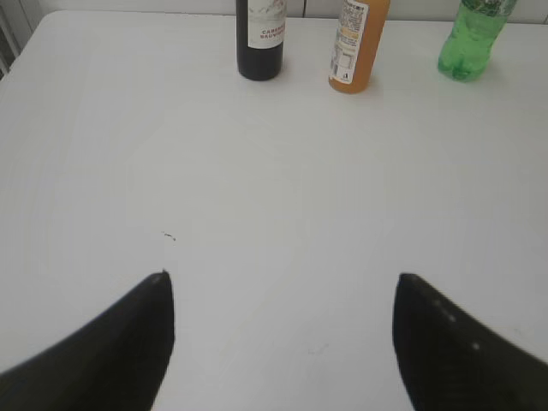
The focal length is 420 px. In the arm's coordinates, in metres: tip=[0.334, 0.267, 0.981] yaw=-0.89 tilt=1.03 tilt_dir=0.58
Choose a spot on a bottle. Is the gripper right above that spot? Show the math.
Bottle: pixel (259, 17)
Going straight down, the gripper lands: below the image
Gap right in the image ≈ -0.002 m
Gap up in the image ≈ 0.394 m
Image right, in the arm's axes = (cos(yaw), sin(yaw)) = (cos(-0.89), sin(-0.89)) = (0.629, -0.777)
Image up, in the arm's axes = (-sin(yaw), cos(yaw)) = (0.777, 0.629)
Move = gap right * image right + gap up * image up = -0.002 * (0.629, -0.777) + 0.394 * (0.777, 0.629) = (0.305, 0.249) m
Goal = tip + move = (0.334, 0.267) + (0.305, 0.249) = (0.639, 0.516) m
Distance to move = sqrt(0.305^2 + 0.249^2) = 0.394 m
Lined up (within 0.02 m)? 0.394 >= 0.02, so no
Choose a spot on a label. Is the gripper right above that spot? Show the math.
Label: pixel (353, 19)
Going straight down, the gripper lands: below the image
Gap right in the image ≈ 0.097 m
Gap up in the image ≈ 0.381 m
Image right, in the arm's axes = (cos(yaw), sin(yaw)) = (cos(-0.89), sin(-0.89)) = (0.629, -0.777)
Image up, in the arm's axes = (-sin(yaw), cos(yaw)) = (0.777, 0.629)
Move = gap right * image right + gap up * image up = 0.097 * (0.629, -0.777) + 0.381 * (0.777, 0.629) = (0.357, 0.164) m
Goal = tip + move = (0.334, 0.267) + (0.357, 0.164) = (0.691, 0.431) m
Distance to move = sqrt(0.357^2 + 0.164^2) = 0.393 m
Lined up (within 0.02 m)? 0.393 >= 0.02, so no
